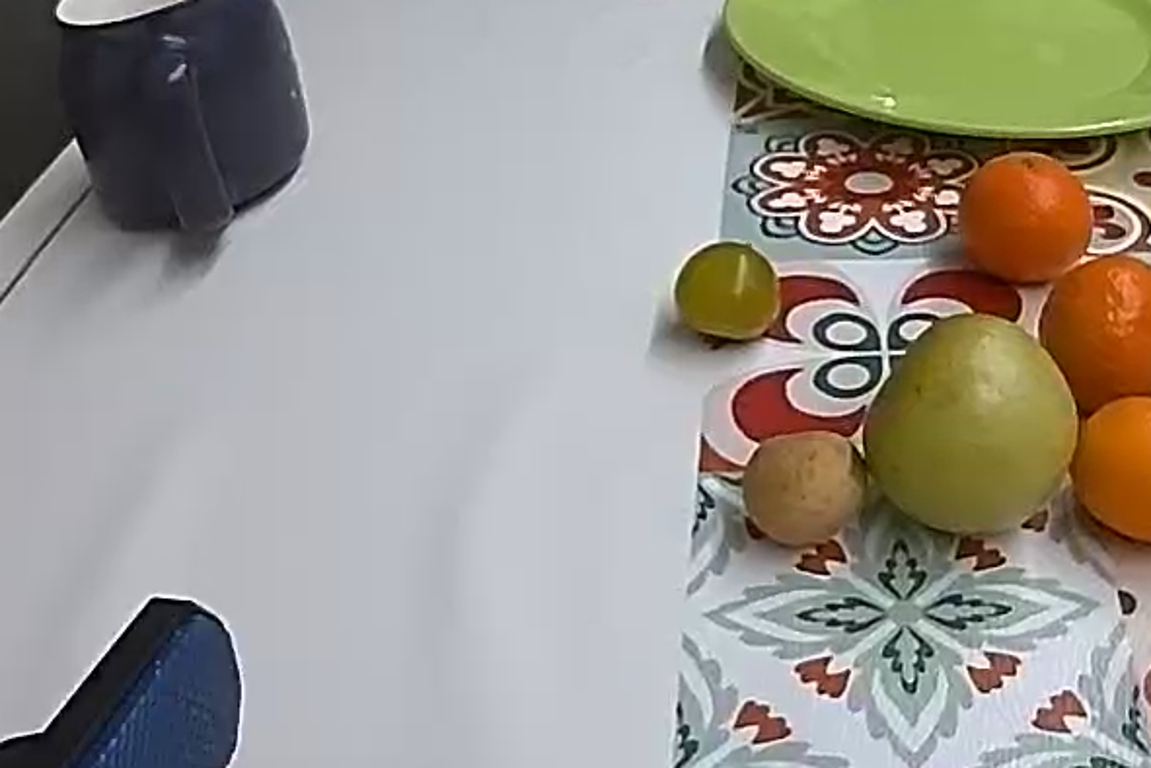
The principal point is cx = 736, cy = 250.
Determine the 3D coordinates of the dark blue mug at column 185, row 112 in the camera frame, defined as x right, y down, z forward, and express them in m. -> [-0.176, -0.051, 0.358]
